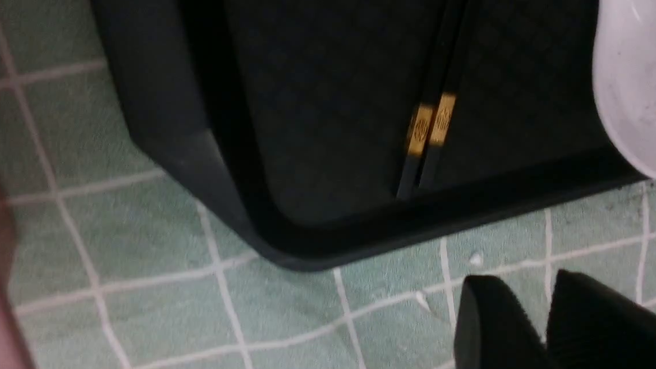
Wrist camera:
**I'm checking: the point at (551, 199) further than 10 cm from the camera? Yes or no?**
Yes

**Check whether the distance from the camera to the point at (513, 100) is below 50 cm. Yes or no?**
Yes

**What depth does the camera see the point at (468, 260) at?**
23.1 cm

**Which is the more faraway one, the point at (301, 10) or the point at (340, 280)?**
The point at (340, 280)

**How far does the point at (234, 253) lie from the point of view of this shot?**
21.0 cm

